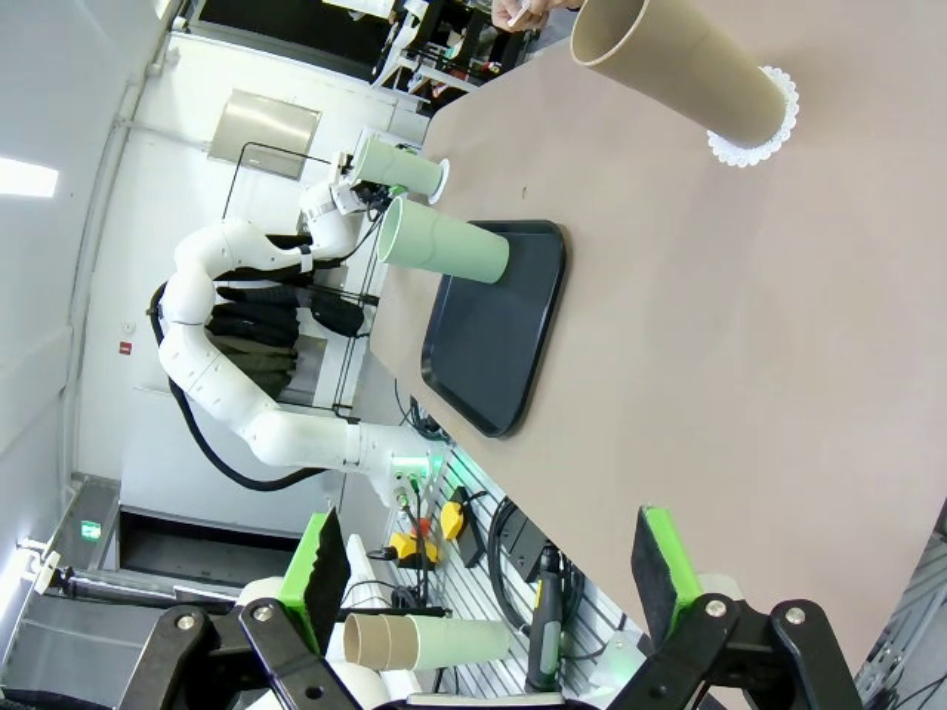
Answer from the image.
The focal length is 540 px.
### Is the mint cup at (419, 237) too wide for fingers limited to a 10cm opening? Answer yes or no.
no

### With the mint cup at (419, 237) as the goal, is the required motion of the brown cup at (659, 48) to the left or to the right in the image?
left

### If the mint cup at (419, 237) stays put, does the brown cup at (659, 48) need a nudge closer to the camera or farther from the camera to meet it?
farther

### With respect to the image's vertical axis, is the black tray at (489, 329) displaced down or up from the brown cup at (659, 48)?
down

### To end up at the brown cup at (659, 48), should the black tray at (489, 329) be nudged left or right?
right

